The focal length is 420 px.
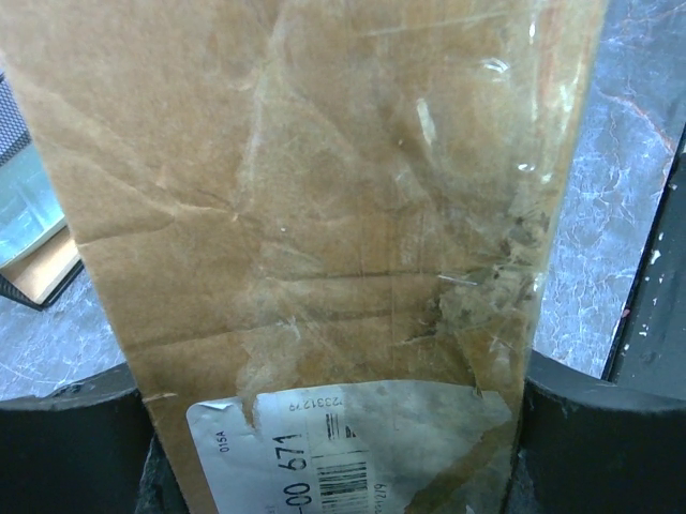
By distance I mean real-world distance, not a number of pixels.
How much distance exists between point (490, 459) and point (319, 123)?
0.233 feet

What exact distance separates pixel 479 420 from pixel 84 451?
0.216 feet

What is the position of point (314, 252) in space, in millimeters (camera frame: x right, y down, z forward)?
(-6, -1, 67)

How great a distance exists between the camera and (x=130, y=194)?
61mm

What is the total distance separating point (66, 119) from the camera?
0.055 metres

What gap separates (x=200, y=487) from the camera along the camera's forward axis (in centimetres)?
8.5

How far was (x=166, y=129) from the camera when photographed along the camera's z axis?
59 millimetres

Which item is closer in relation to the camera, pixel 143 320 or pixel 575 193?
pixel 143 320

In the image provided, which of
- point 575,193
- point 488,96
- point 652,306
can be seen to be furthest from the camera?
point 575,193

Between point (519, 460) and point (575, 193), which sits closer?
point (519, 460)

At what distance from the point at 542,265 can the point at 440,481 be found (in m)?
0.049

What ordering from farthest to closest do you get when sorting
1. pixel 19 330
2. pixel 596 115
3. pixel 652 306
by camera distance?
1. pixel 19 330
2. pixel 596 115
3. pixel 652 306

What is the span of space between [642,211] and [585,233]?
0.045 metres

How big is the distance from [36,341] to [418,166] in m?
0.454

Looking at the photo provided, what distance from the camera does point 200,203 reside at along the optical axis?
6.3 centimetres

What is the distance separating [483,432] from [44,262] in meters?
0.465

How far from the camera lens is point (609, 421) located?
5.6 cm

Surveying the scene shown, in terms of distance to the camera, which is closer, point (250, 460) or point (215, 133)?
point (215, 133)

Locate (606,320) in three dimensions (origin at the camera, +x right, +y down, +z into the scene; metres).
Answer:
(0.176, 0.043, 0.285)

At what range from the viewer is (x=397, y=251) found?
6.8 cm

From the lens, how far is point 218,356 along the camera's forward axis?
0.074 m

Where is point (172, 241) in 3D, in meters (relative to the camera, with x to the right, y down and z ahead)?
(-0.027, -0.003, 0.065)

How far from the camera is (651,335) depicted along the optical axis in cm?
27.4
